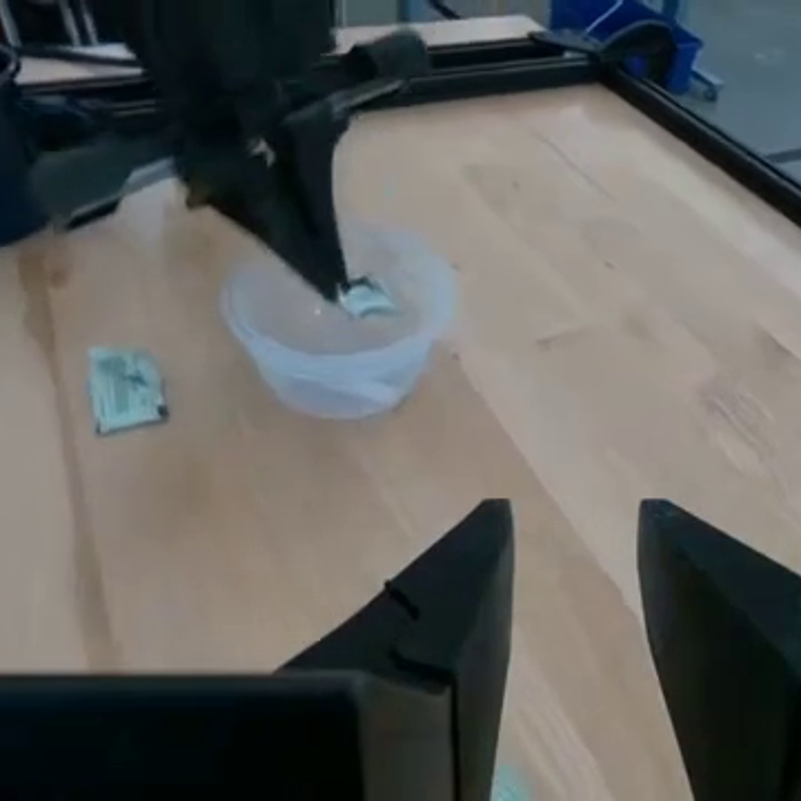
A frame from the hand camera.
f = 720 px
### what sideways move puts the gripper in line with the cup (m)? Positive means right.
-0.094

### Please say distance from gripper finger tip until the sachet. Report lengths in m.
0.290

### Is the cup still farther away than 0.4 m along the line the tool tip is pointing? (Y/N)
N

